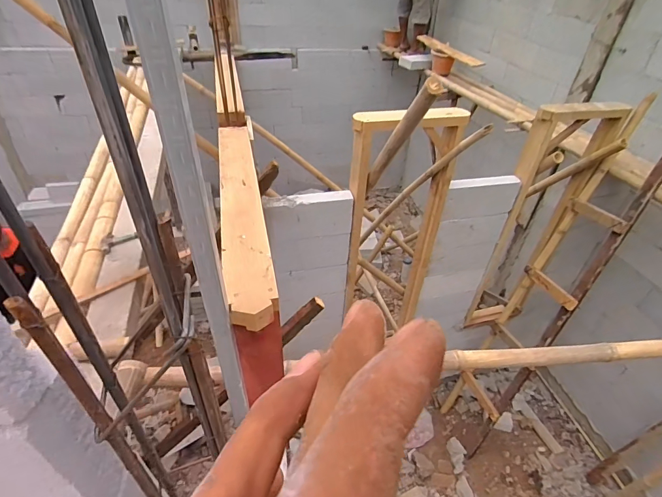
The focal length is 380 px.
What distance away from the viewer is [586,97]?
2.227 metres

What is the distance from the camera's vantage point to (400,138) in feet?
4.317

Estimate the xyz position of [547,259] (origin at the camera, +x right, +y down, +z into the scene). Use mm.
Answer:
(1314, 65, 2232)

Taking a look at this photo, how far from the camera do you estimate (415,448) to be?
258.4 centimetres

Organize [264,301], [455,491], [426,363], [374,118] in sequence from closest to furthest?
[426,363] → [264,301] → [374,118] → [455,491]

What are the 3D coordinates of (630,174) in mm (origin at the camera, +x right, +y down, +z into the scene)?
(1476, -365, 1797)

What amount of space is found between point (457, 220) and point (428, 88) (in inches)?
38.70

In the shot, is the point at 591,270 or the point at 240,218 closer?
the point at 240,218

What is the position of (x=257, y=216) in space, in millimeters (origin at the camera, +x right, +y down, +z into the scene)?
(-179, -80, 934)

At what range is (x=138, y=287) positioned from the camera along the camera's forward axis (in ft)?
3.923

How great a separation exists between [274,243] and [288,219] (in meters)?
0.147

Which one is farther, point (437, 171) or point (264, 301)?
point (437, 171)

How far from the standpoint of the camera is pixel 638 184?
5.685 feet

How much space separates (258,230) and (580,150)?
194.3 centimetres

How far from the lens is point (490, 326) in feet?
7.696

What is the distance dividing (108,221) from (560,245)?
7.341 ft

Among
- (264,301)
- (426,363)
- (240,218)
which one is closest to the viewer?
(426,363)

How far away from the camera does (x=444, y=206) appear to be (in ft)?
6.266

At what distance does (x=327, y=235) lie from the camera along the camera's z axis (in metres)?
1.768

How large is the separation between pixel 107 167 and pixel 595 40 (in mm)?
2691

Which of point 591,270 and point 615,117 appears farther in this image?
point 591,270

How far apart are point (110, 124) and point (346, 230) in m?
1.611

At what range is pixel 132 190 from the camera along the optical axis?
19.7cm
